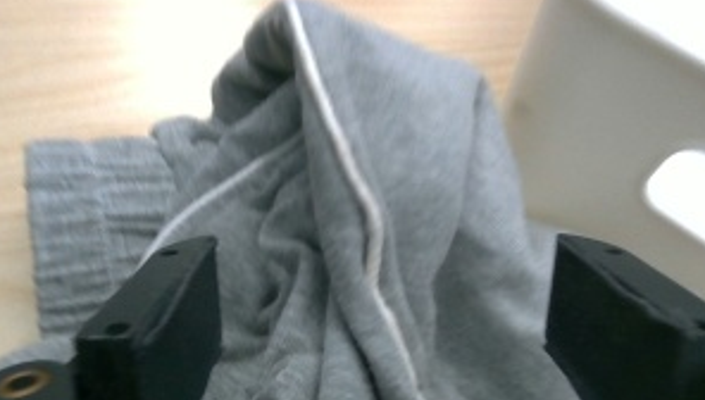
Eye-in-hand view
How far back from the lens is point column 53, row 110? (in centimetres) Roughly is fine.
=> That's 21 centimetres.
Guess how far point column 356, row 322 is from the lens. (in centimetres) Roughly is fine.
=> I'd say 10 centimetres.
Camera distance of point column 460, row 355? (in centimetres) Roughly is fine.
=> Approximately 13 centimetres.
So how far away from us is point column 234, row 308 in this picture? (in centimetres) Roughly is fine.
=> Roughly 12 centimetres from the viewpoint.
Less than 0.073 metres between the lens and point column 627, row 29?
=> No
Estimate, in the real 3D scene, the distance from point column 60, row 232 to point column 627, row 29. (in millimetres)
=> Somewhere around 160 millimetres.
